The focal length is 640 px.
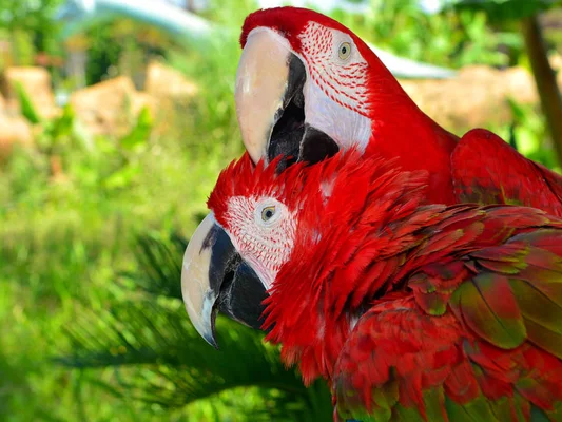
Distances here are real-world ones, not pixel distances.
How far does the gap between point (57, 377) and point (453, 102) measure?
14.5 feet

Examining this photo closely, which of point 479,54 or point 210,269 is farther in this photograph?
point 479,54

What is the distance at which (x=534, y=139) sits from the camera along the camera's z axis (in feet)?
13.8

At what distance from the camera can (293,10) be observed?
1082 mm

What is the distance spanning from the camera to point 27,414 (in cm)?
195

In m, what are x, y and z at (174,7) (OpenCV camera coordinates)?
(-1.54, -2.93, 9.19)

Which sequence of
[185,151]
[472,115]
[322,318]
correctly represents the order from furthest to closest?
[472,115] → [185,151] → [322,318]

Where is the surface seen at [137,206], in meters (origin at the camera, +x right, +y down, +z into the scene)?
(-0.91, -0.03, 4.05)

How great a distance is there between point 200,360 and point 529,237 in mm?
682

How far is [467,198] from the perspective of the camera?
106cm

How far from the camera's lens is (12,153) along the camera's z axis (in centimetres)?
581

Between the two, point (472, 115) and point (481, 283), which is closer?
point (481, 283)

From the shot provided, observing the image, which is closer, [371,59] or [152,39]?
[371,59]

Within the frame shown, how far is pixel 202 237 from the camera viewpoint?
35.7 inches

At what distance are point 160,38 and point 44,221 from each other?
20.2ft

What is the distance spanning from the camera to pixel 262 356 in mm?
1232

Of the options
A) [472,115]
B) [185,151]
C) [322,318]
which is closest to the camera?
[322,318]

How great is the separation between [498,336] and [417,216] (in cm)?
19

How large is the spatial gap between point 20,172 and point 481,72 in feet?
13.8

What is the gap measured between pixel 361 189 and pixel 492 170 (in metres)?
0.34

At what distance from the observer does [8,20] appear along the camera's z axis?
32.0ft

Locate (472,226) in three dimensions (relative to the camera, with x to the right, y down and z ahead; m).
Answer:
(0.23, 0.02, 0.78)

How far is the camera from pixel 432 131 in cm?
113
